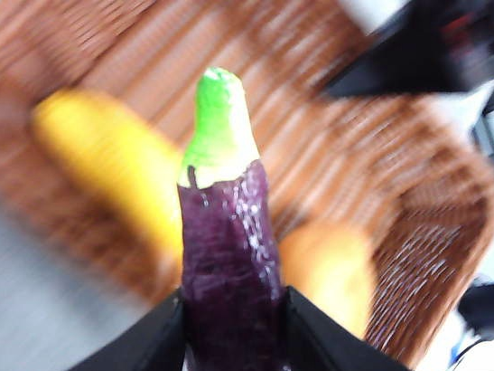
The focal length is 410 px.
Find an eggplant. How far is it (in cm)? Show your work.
Location: (233, 293)
Opposite edges: (183, 260), (276, 248)
Size in pixels = √((276 − 183)² + (260 − 248)²) = 94 px
Actual size ≈ 2.6 cm
Distance = focal length × actual size ÷ size in pixels = 410 × 2.6 ÷ 94 = 11.3 cm
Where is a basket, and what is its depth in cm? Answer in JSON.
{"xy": [379, 165], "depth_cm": 33.9}
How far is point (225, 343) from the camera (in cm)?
11.2
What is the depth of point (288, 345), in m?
0.10
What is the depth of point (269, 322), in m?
0.11
